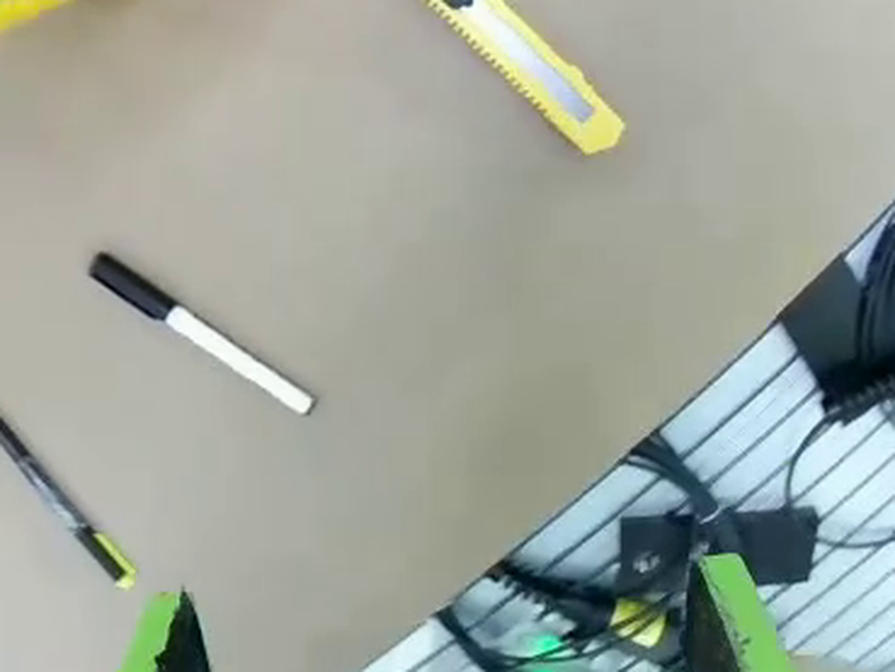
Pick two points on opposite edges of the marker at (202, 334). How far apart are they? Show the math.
True size ≈ 13.7 cm
Edge pixels: (92, 261), (312, 408)
Size in the image = √((312 − 92)² + (408 − 261)²) = 265 px
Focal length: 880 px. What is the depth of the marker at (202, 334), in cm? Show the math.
Depth = focal length × true size / size in the image = 880 × 13.7 / 265 = 45.5 cm
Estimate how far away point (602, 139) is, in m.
0.378
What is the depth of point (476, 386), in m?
0.437
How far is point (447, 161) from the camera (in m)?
0.400
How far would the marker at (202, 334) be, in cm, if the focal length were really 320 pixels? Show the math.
Depth = focal length × true size / size in the image = 320 × 13.7 / 265 = 16.5 cm
